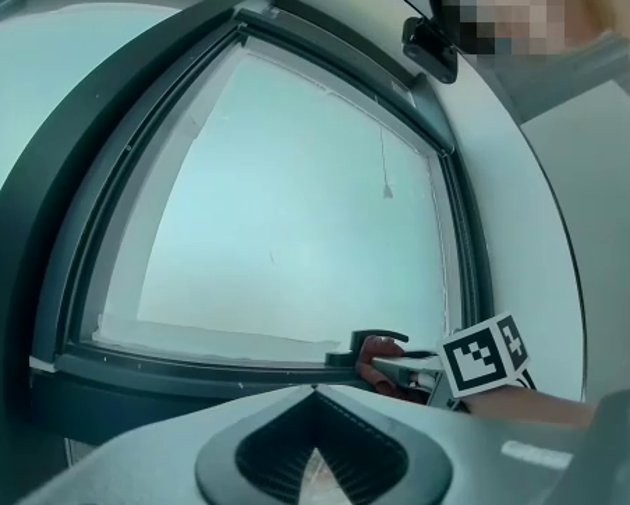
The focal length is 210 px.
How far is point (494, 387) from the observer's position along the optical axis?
0.452 ft

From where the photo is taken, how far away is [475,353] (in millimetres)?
161

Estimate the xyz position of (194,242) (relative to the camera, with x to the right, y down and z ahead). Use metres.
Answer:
(-0.173, -0.019, 0.281)

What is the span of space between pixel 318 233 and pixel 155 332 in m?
0.306

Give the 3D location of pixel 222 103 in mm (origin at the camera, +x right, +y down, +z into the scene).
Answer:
(-185, -313, 380)

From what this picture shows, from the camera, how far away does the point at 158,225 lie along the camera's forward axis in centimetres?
26.1

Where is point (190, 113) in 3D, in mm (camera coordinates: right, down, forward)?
(-230, -271, 337)

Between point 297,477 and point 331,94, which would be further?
point 331,94

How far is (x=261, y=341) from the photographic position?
0.926 ft

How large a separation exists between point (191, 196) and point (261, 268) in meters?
0.158

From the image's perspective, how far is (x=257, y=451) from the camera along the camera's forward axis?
0.174 feet

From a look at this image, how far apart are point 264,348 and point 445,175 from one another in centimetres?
81.1

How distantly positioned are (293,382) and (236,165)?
35.7 centimetres

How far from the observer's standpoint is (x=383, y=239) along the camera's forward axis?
0.486 metres

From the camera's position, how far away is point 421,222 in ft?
1.988

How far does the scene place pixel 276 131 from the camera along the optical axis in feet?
1.392

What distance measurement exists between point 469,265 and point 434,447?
65.5 cm

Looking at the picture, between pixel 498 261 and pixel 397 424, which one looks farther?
pixel 498 261

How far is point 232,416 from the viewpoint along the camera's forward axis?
0.213ft

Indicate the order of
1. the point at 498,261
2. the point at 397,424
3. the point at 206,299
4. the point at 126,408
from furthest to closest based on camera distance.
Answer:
the point at 498,261
the point at 206,299
the point at 126,408
the point at 397,424

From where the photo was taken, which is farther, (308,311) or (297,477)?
(308,311)

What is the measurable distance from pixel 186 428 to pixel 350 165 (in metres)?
0.549

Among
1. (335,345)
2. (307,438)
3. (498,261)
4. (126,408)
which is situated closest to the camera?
(307,438)
